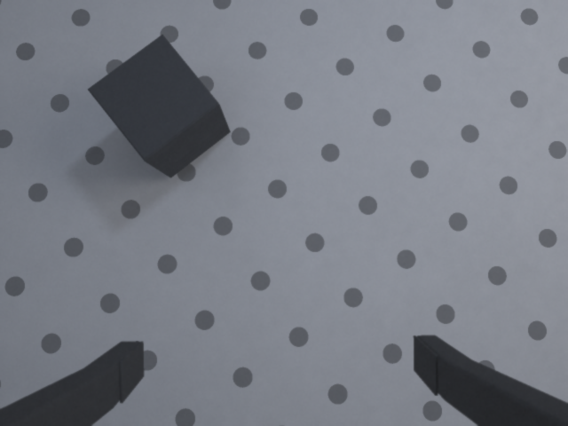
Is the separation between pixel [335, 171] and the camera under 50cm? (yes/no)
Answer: Yes
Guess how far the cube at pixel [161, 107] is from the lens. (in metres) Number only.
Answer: 0.189
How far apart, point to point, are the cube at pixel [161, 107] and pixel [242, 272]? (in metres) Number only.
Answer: 0.110
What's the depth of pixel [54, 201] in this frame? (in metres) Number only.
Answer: 0.232
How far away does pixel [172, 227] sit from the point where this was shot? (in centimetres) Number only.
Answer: 23.3
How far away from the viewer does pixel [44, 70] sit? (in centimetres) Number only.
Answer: 24.0
